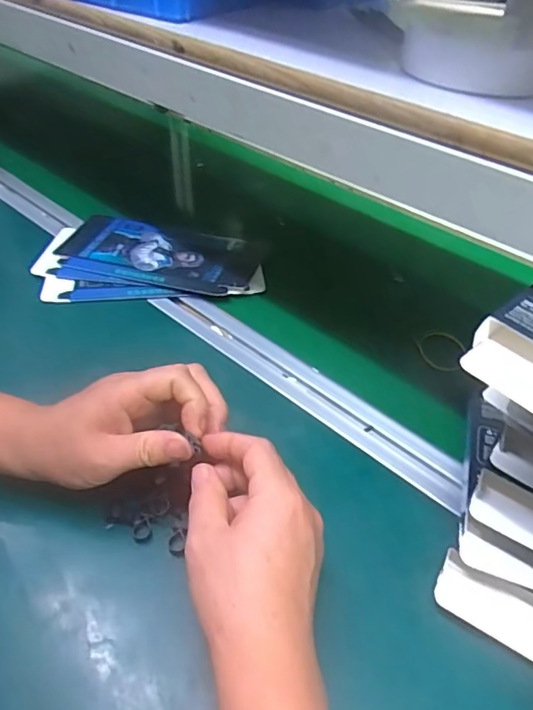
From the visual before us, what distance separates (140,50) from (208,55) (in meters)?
0.075

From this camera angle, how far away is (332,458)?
0.424 metres

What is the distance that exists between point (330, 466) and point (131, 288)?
26.6 cm

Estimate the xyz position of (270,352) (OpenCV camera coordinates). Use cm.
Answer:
(0.3, -0.2, 48.9)

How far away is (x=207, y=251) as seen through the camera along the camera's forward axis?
1.904 ft

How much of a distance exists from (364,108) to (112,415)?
23.7 centimetres

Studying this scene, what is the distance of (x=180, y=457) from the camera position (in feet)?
1.079

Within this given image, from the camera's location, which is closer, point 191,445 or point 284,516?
point 284,516

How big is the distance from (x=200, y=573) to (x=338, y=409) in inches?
8.32

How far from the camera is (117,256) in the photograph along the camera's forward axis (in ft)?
1.863

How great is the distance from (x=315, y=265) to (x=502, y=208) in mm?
289

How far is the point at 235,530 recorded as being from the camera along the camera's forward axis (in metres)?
0.270

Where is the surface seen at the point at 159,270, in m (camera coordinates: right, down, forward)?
(-0.111, -0.088, 0.554)

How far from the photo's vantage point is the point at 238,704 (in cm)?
22.7

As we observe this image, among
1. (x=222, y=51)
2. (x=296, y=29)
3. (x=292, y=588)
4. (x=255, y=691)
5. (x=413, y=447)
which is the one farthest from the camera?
(x=296, y=29)

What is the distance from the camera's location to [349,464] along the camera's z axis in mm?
417

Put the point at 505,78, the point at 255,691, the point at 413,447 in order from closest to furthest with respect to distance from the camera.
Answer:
the point at 255,691 → the point at 505,78 → the point at 413,447

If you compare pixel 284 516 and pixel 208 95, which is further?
pixel 208 95

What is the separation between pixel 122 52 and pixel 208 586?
40.2 centimetres

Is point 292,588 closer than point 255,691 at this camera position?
No

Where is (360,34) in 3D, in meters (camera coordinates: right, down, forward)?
(0.080, -0.273, 0.456)

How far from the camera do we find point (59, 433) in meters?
0.328

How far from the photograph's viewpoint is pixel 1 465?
13.46 inches
